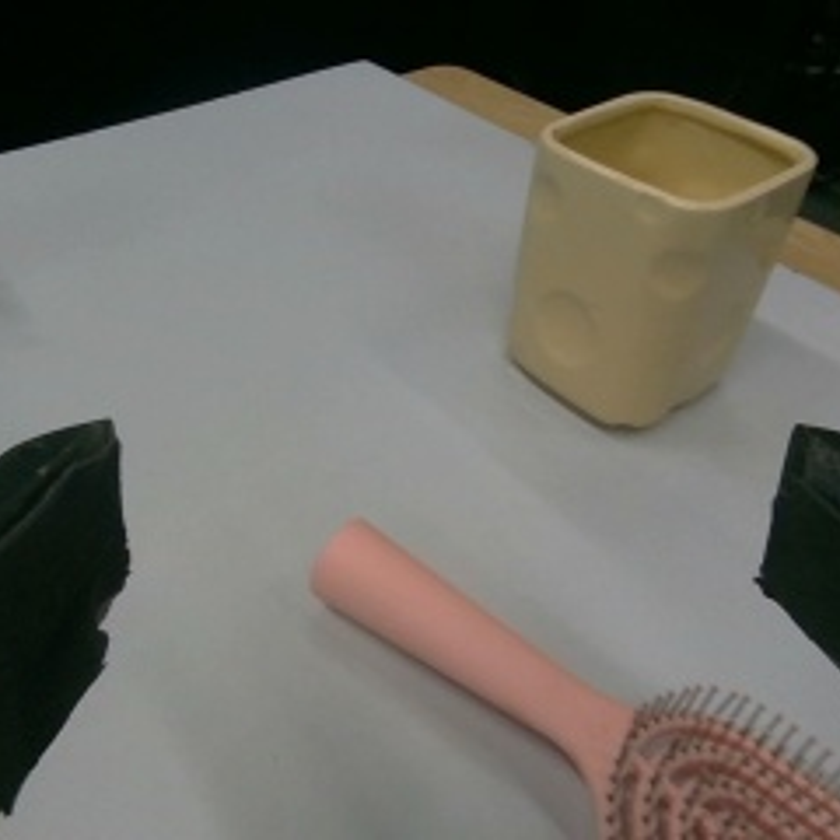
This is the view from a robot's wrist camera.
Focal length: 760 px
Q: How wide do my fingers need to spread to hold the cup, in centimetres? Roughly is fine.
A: 10
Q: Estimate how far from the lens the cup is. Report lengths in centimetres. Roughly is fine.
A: 26
